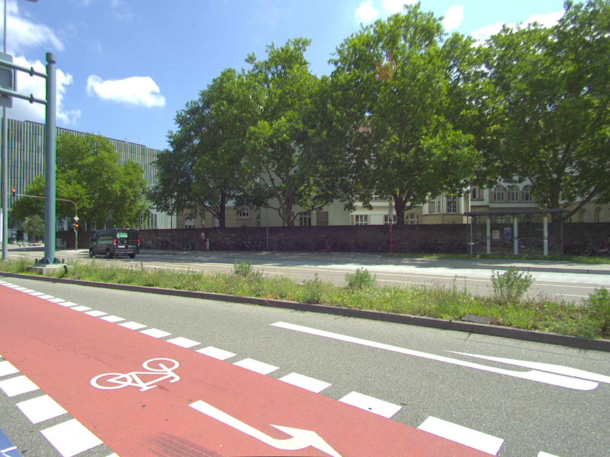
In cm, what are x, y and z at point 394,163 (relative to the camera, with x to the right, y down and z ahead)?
(611, -431, 2662)

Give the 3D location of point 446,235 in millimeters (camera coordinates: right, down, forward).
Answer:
(10713, 514, 29812)

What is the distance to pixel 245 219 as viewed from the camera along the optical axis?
5855cm

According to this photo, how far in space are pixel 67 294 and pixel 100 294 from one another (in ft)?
2.61

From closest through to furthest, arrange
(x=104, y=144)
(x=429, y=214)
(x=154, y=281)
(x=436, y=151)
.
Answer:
(x=154, y=281) < (x=436, y=151) < (x=104, y=144) < (x=429, y=214)

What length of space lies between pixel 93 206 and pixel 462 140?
52.7 metres

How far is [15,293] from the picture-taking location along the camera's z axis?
9.19 metres

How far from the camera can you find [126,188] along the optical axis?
5025cm

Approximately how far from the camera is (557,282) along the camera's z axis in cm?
1343

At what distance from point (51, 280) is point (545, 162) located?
1173 inches

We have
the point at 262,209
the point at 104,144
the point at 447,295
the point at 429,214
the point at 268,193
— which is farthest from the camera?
the point at 429,214

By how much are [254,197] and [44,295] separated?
2868cm

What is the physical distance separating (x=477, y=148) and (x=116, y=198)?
2026 inches

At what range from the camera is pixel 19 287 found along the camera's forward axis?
1019 centimetres

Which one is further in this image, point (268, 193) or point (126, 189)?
point (126, 189)

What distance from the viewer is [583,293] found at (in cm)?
1018

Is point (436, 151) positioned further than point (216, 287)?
Yes

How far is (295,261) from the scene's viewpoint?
25144mm

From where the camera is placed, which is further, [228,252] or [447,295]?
[228,252]

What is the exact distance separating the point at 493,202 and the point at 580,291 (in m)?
58.2

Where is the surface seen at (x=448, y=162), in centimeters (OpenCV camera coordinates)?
(881, -392, 2402)

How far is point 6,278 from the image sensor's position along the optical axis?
41.0ft

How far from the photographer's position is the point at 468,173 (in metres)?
22.9
